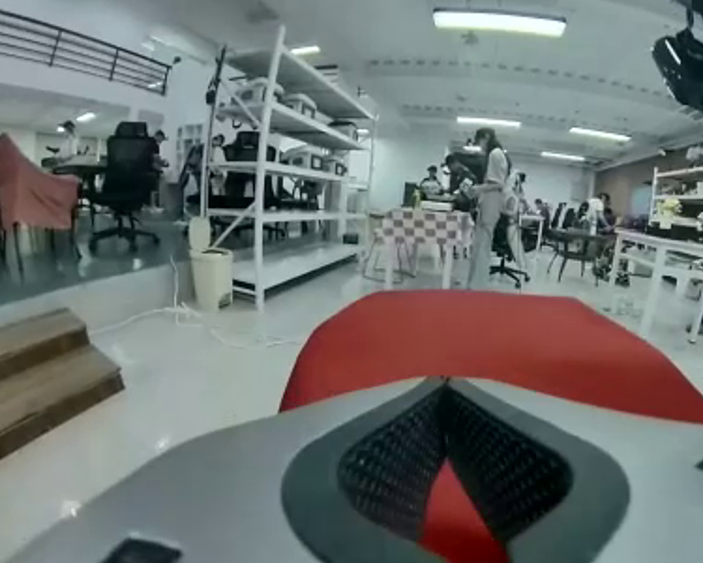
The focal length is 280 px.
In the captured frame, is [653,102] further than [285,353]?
Yes

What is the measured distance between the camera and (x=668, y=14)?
2.239ft

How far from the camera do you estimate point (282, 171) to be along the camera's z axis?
2118 millimetres

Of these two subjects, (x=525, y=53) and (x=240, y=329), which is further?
(x=525, y=53)

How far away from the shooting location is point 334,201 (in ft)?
12.070

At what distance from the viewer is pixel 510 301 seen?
1.608 ft

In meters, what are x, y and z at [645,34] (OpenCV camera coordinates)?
(2.701, -2.417, 1.115)

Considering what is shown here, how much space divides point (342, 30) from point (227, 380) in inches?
149.52

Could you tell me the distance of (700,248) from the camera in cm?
97.8

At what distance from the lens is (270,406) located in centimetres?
119.7

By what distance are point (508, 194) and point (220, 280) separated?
2.328 meters

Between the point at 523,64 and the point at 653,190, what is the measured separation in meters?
3.160

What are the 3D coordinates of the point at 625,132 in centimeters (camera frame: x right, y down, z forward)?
(465.7, -257.3, 297.9)

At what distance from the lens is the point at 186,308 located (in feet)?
6.380

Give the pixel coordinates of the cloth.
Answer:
(484,342)

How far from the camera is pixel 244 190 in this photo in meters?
2.885

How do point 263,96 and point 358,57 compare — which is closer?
point 263,96

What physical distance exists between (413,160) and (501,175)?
10.229ft
